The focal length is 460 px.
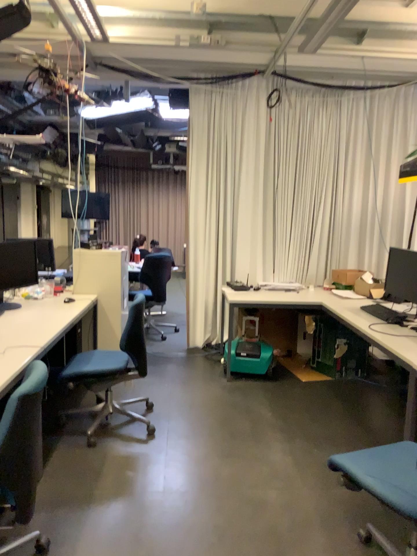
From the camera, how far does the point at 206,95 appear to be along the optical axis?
461 cm

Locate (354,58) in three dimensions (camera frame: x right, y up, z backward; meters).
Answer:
(1.27, 1.91, -4.04)

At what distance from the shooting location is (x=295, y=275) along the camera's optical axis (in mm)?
4930

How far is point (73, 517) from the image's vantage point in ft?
7.18

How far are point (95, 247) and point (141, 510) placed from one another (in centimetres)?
267

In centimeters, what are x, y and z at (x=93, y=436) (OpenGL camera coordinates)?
(-74, -103, -294)

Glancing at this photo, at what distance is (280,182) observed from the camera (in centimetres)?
478

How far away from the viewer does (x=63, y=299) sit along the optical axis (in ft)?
12.2

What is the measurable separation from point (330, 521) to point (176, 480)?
83cm

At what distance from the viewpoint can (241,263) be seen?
194 inches

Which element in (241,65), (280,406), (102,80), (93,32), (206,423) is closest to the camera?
(206,423)

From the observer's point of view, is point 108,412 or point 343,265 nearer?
point 108,412

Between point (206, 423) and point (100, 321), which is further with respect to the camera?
point (100, 321)

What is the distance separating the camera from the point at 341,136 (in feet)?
15.6

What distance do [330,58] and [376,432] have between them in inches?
122

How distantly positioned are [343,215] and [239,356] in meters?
1.91

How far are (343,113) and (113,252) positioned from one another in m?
2.74

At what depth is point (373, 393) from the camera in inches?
151

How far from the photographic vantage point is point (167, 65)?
4.29m

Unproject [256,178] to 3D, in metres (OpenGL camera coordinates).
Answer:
(0.49, 1.02, -4.77)

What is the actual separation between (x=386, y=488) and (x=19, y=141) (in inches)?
142

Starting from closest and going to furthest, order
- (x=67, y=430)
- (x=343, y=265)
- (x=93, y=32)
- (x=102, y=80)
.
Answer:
(x=67, y=430), (x=93, y=32), (x=102, y=80), (x=343, y=265)

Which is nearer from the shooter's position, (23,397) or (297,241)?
(23,397)
